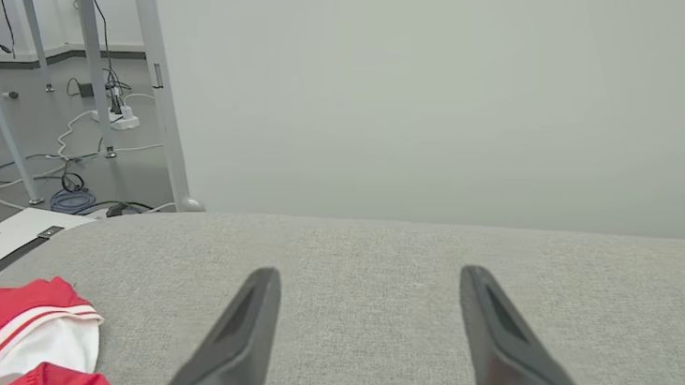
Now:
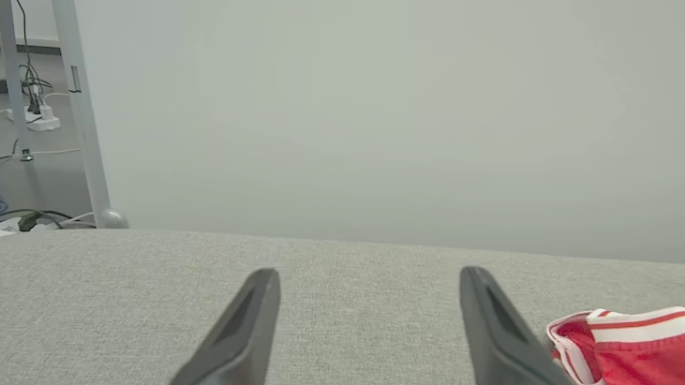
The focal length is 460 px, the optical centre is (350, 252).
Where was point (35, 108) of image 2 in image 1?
[116, 108]
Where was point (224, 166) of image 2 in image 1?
[293, 154]
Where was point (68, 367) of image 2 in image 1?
[165, 330]
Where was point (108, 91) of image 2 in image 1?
[187, 86]
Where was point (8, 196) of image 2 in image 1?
[96, 189]
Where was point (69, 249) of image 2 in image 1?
[159, 230]
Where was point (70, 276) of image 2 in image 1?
[162, 253]
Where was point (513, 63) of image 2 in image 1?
[584, 39]
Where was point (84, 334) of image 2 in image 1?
[177, 302]
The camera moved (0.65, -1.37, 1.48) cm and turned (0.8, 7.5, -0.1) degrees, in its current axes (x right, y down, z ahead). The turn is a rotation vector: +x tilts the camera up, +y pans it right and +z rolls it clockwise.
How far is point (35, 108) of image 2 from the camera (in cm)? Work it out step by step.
Same point in image 1: (116, 108)
Lens distortion: small
Without the rotation = (116, 108) rotated by (-0.8, -7.5, 0.1) degrees = (36, 103)
Disparity in y = 103 - 108 = -5 px, too small to triangulate
Depth by eye ≈ 165.0 cm
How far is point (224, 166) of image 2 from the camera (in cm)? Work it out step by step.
Same point in image 1: (293, 154)
Lens distortion: small
Without the rotation = (293, 154) rotated by (-0.8, -7.5, 0.1) degrees = (231, 158)
Disparity in y = 158 - 166 = -8 px, too small to triangulate
Depth by eye ≈ 65.1 cm
